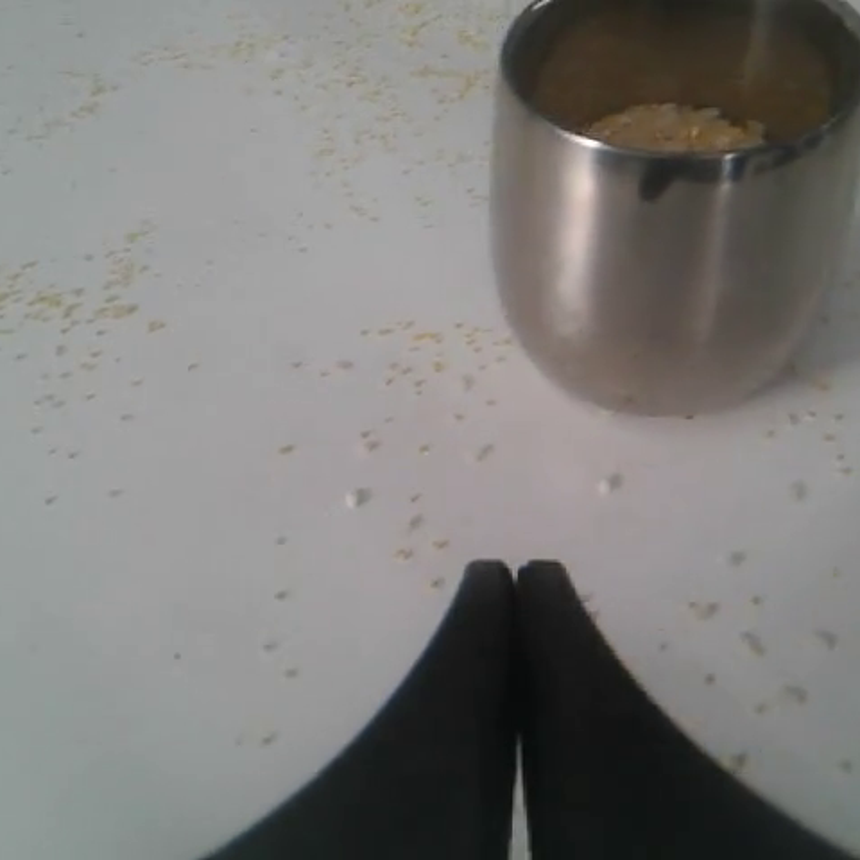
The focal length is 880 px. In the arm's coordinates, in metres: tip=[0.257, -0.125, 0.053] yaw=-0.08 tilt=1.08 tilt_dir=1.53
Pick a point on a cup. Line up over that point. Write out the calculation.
Cup: pixel (665, 278)
Going straight down, the gripper lands at: (527, 754)
Offset right in the image ≈ 0.028 m
Offset up in the image ≈ 0.063 m
Image right, in the arm's axes = (cos(yaw), sin(yaw)) = (cos(-0.08), sin(-0.08)) = (0.997, -0.080)
Image up, in the arm's axes = (-sin(yaw), cos(yaw)) = (0.080, 0.997)
Move = offset right * image right + offset up * image up = 0.028 * (0.997, -0.080) + 0.063 * (0.080, 0.997) = (0.033, 0.061) m
Goal = tip + move = (0.257, -0.125) + (0.033, 0.061) = (0.290, -0.064) m
Distance to move = sqrt(0.033^2 + 0.061^2) = 0.069 m
Already lined up (within 0.02 m)? 0.069 >= 0.02, so no
